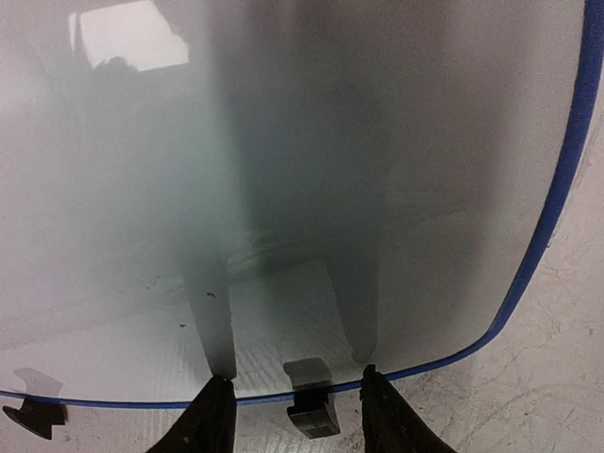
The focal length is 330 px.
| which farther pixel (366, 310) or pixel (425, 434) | pixel (366, 310) |
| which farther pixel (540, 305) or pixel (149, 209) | pixel (540, 305) |
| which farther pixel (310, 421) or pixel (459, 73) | pixel (310, 421) |
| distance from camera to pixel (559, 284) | 0.125 meters |
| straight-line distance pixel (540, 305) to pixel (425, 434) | 0.110 meters |
